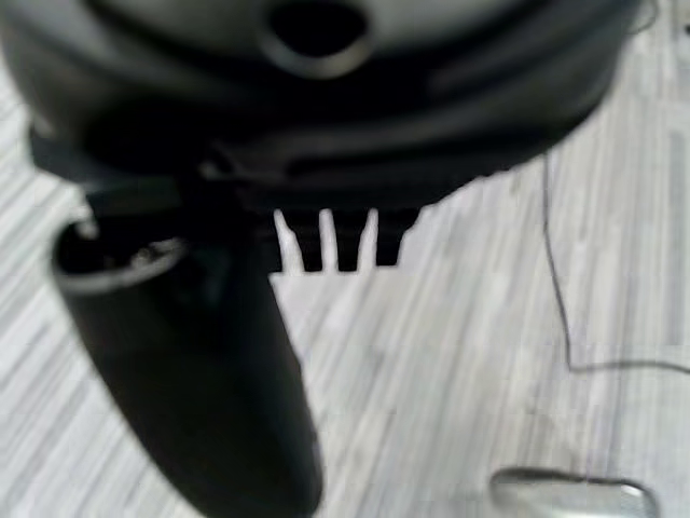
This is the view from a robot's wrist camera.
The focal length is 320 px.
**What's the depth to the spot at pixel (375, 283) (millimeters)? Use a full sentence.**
From where the picture was taken, the spot at pixel (375, 283) is about 741 millimeters away.

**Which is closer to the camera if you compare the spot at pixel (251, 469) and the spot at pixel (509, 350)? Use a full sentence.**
Looking at the spot at pixel (251, 469) and the spot at pixel (509, 350), what sits nearer the lens is the spot at pixel (251, 469).

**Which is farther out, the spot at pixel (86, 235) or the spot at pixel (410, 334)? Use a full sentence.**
Between the spot at pixel (86, 235) and the spot at pixel (410, 334), the more distant from the lens is the spot at pixel (410, 334).

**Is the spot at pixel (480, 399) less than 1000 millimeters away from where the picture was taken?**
yes

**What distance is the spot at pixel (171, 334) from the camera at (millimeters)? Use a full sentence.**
The z-distance from the camera to the spot at pixel (171, 334) is 66 millimeters.

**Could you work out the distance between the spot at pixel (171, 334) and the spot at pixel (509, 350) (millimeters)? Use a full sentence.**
As the crow flies, the spot at pixel (171, 334) to the spot at pixel (509, 350) is 698 millimeters.

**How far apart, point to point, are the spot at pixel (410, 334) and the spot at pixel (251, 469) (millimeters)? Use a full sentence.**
Taking depth into account, the spot at pixel (410, 334) and the spot at pixel (251, 469) are 611 millimeters apart.

